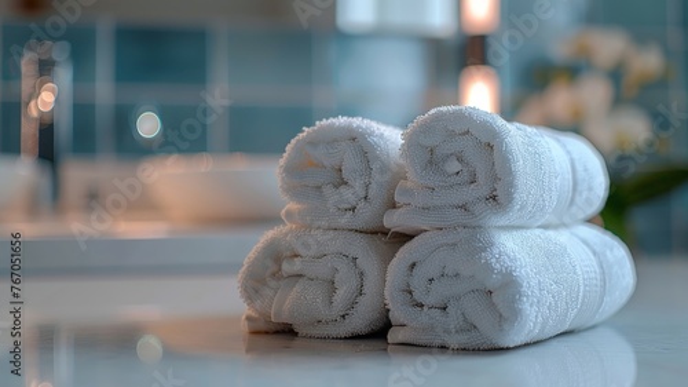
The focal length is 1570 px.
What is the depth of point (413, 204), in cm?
146.4
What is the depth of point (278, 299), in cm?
152.3
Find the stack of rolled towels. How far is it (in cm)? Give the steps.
Position in the image: (454, 225)
Endpoints: (253, 249), (614, 236)
Size in pixels = sqrt((614 - 253)^2 + (249 - 236)^2) = 361 px
Physical size ≈ 34.2 cm
Depth = focal length * physical size / size in pixels = 1570 * 34.2 / 361 = 148.7 cm
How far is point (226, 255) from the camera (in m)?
2.038
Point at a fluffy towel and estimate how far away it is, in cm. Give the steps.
Position in the image: (504, 284)
Endpoints: (388, 298), (633, 270)
Size in pixels = sqrt((633 - 388)^2 + (298 - 270)^2) = 247 px
Physical size ≈ 22.9 cm
Depth = focal length * physical size / size in pixels = 1570 * 22.9 / 247 = 145.6 cm
